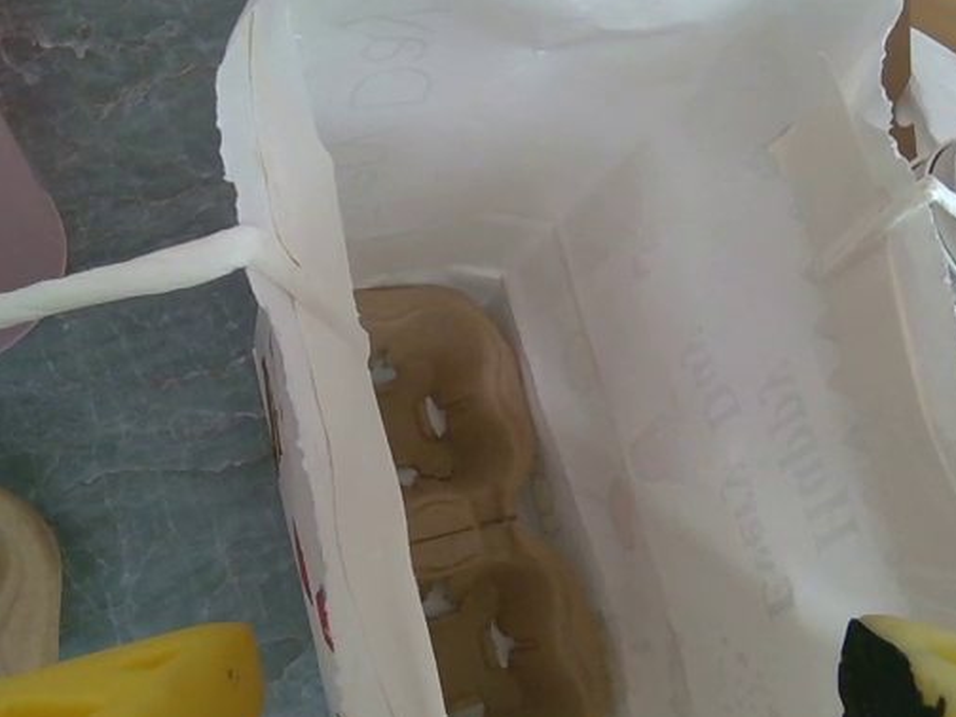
Q1. Cutting the print down the middle and keeping only the left piece, would you still have most of the pink cup at (2, 241)?
(1) no (2) yes
A1. (2)

Q2. Compared with the pink cup at (2, 241), does the brown cup carrier at (516, 634) have more room between it and the photo's bottom edge?
(1) yes (2) no
A2. (2)

Q3. Sweeping across the image from its right edge, which of the brown cup carrier at (516, 634) or the pink cup at (2, 241) would the gripper draw level with first?
(1) the pink cup (2) the brown cup carrier
A3. (2)

